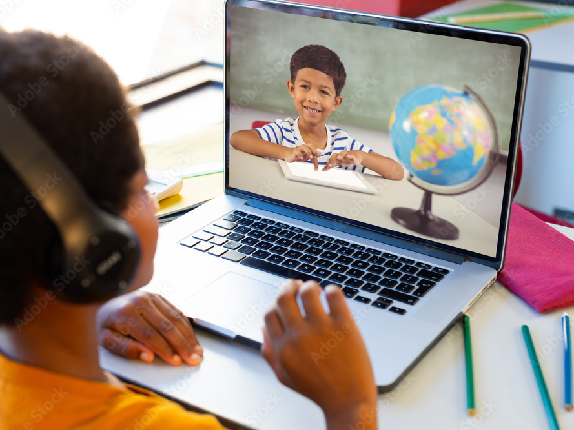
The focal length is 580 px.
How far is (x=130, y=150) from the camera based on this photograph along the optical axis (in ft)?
1.58

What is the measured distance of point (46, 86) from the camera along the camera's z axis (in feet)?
1.39

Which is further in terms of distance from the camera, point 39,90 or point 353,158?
point 353,158

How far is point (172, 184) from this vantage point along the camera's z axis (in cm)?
106

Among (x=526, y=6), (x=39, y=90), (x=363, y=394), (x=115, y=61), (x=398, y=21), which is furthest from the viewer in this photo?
(x=526, y=6)

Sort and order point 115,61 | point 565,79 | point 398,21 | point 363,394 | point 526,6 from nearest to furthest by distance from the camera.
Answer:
point 363,394
point 398,21
point 115,61
point 565,79
point 526,6

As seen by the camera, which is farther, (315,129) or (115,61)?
(115,61)

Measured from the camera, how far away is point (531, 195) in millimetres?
2318

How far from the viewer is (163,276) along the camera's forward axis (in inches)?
32.3

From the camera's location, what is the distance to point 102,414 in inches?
20.4

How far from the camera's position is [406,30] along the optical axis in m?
0.81

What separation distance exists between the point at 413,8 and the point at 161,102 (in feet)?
3.70

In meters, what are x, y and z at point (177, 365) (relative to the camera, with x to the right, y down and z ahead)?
(-0.13, 0.18, 0.67)

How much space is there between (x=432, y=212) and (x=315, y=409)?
359 millimetres

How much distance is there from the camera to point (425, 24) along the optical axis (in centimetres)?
79

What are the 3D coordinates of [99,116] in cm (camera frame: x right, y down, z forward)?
(-15, -8, 45)

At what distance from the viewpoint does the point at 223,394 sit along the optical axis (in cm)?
63

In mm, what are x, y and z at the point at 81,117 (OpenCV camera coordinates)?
(-154, -73, 436)

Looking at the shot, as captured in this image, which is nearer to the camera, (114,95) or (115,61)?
(114,95)

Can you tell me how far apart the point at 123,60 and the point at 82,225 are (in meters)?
1.37

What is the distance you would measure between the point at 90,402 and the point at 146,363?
16 cm

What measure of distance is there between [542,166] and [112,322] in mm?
1974

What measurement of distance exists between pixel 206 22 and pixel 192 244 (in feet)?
3.98
